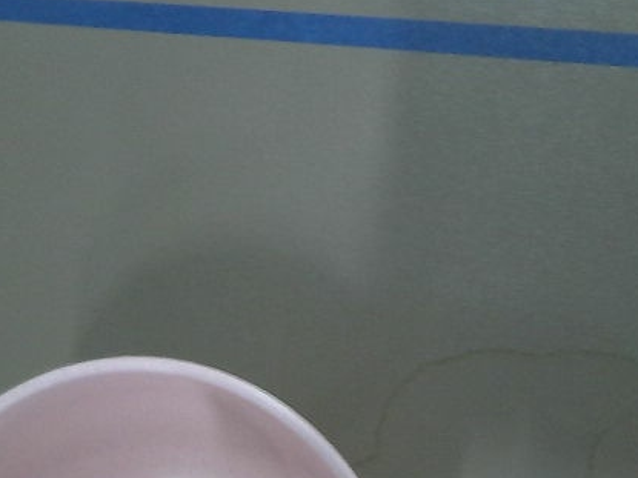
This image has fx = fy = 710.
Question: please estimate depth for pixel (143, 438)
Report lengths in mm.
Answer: 189 mm

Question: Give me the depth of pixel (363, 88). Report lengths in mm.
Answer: 226 mm

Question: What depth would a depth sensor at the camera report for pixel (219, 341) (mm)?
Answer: 229 mm

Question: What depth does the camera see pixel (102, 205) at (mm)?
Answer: 243 mm

